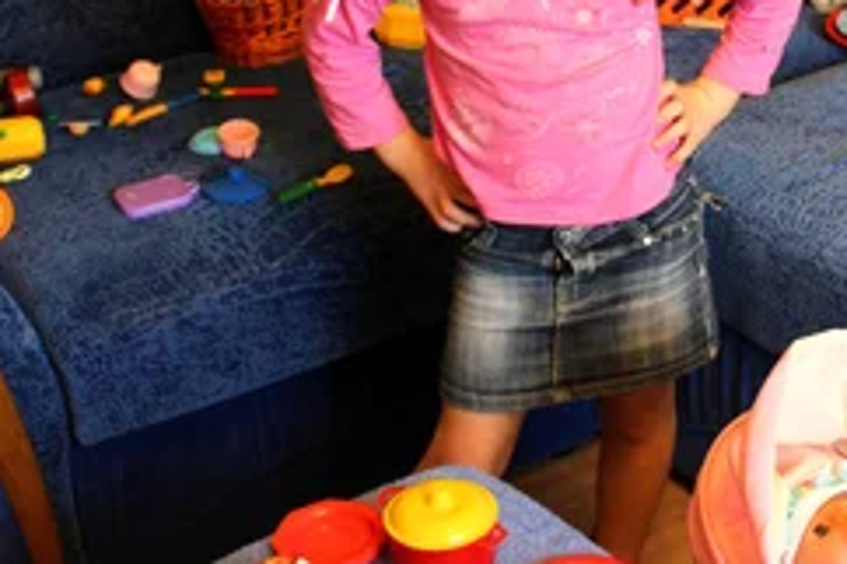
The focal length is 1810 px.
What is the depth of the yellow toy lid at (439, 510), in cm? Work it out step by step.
Endpoints: (379, 514), (499, 514)
True size ≈ 9.2 cm
Size in the image = 499 − 379 = 120 px
Depth = focal length × true size ÷ size in the image = 1810 × 9.2 ÷ 120 = 138.8 cm
